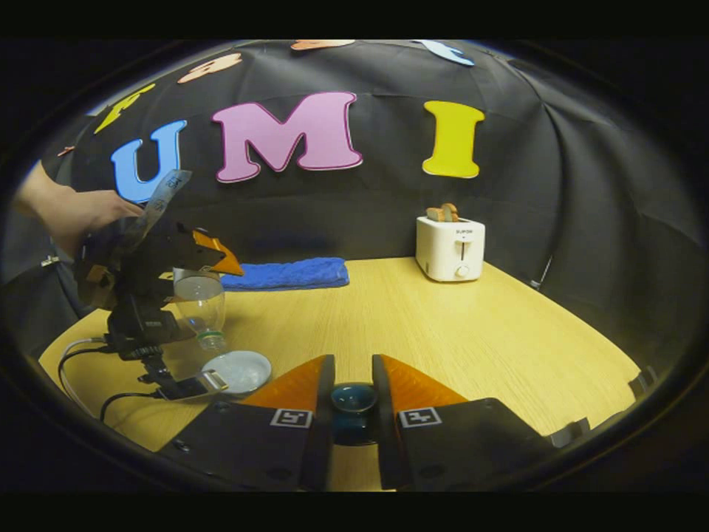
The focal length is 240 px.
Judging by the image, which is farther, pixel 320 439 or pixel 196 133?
pixel 196 133

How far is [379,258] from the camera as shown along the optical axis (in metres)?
0.690

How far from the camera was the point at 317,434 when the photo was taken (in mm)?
59

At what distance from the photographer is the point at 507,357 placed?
0.799ft

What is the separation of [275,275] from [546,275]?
876 millimetres

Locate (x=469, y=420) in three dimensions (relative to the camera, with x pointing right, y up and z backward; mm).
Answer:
(40, -60, -57)

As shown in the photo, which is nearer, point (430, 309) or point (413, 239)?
point (430, 309)

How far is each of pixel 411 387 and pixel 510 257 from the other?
0.731m

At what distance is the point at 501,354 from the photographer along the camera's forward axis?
25.4 centimetres

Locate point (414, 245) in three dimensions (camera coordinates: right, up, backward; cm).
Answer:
(17.5, 6.8, -67.0)

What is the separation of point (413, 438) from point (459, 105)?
2.401 feet

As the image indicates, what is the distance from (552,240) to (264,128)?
3.150ft

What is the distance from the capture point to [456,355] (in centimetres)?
27.0

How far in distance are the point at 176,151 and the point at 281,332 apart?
644 mm

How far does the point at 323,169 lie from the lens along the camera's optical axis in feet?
1.763

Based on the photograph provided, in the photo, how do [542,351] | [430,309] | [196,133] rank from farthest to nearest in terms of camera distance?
1. [196,133]
2. [430,309]
3. [542,351]

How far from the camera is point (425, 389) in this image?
3.59 inches

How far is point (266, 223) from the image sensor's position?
0.602m

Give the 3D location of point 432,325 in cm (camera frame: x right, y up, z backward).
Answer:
(12.5, -10.7, -35.1)

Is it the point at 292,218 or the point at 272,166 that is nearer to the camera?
the point at 272,166

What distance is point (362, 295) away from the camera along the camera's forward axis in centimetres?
48.4

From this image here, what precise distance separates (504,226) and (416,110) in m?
0.450

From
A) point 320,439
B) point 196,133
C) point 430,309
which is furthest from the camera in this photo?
point 196,133
